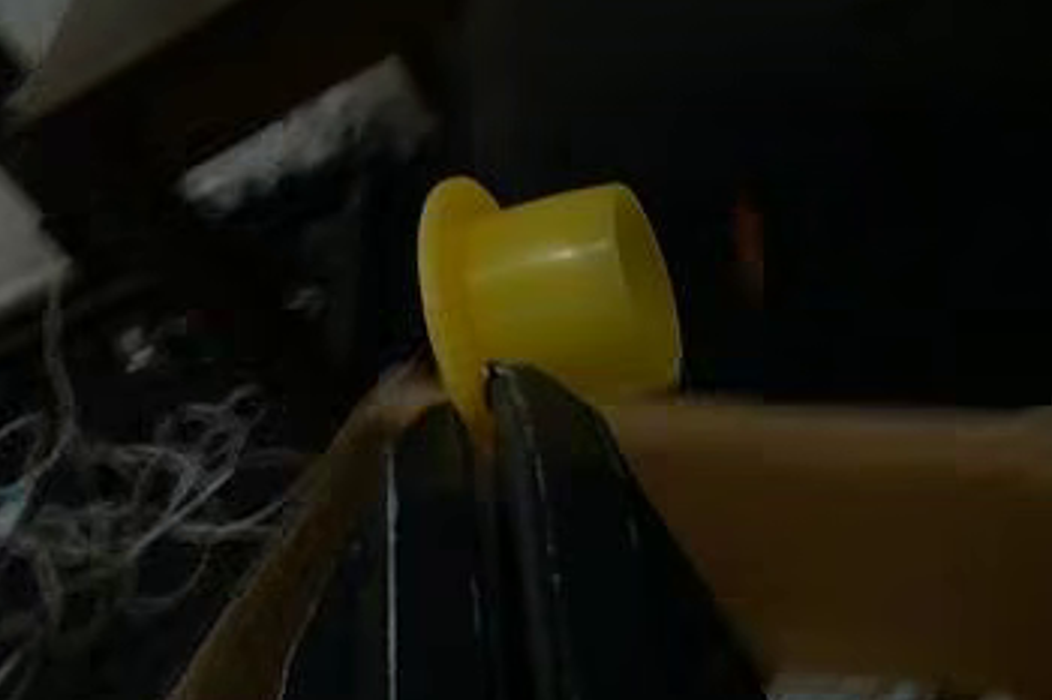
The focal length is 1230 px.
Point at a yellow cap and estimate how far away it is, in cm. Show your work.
Position in the image: (545, 280)
Endpoints: (426, 312), (665, 265)
Size in pixels = sqrt((665 - 426)**2 + (312 - 265)**2) = 244 px
Actual size ~ 2.5 cm
Depth = focal length * actual size / size in pixels = 1230 * 2.5 / 244 = 12.6 cm
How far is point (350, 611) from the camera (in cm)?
7.8
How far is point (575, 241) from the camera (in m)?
0.121
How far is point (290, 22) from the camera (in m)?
0.602
